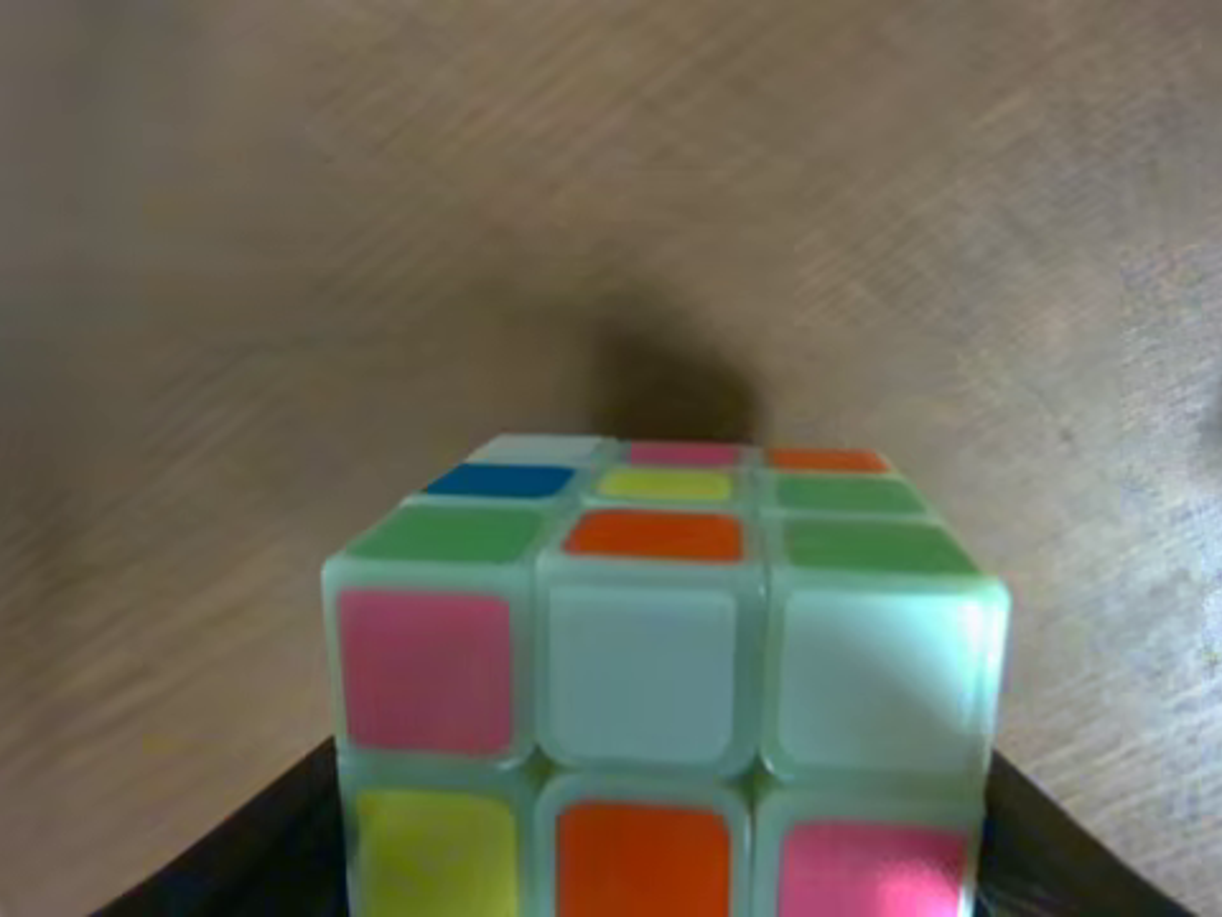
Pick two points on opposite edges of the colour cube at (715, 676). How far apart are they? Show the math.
True size ≈ 5.5 cm
Edges: (334, 676), (999, 676)
Size in the image = 999 - 334 = 665 px
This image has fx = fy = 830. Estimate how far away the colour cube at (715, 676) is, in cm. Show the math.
Distance = focal length * true size / size in the image = 830 * 5.5 / 665 = 6.9 cm
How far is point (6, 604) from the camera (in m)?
0.17
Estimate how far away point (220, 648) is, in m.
0.16
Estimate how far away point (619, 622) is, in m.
0.07
